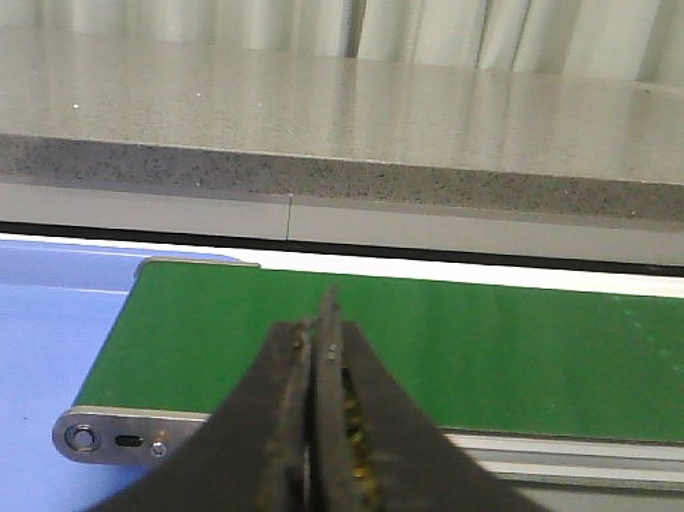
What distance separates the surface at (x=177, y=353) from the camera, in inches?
13.6 in

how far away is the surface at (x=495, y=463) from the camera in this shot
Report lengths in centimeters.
32.1 cm

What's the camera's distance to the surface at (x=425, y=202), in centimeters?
61.5 cm

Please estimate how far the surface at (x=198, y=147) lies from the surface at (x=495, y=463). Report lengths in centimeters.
37.7 cm

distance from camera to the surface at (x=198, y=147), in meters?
0.580 m

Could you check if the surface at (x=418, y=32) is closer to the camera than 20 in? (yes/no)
no

